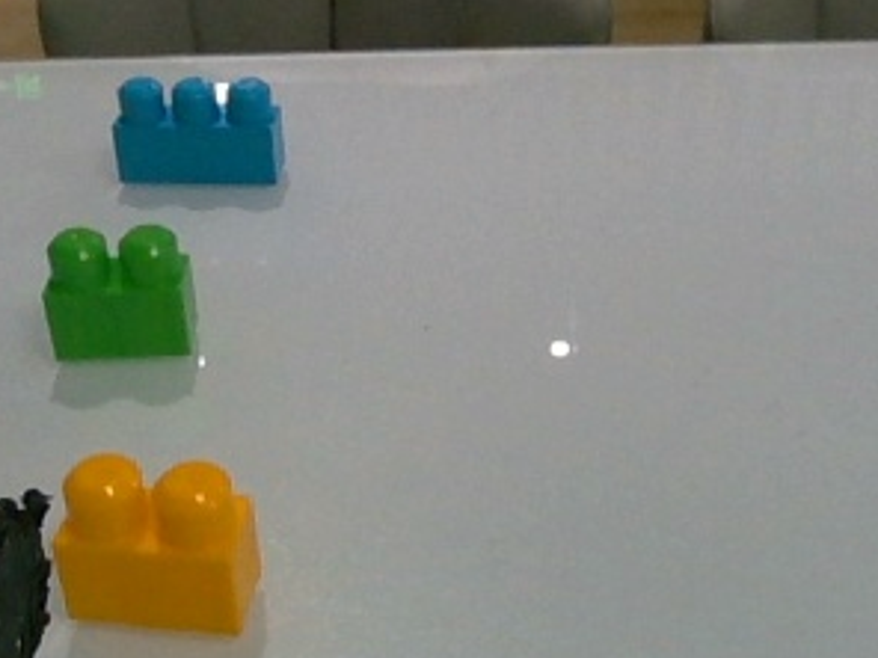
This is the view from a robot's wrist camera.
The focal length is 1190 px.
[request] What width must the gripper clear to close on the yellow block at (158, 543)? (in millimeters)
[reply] 68 mm.
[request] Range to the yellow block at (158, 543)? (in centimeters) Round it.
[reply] 39 cm.
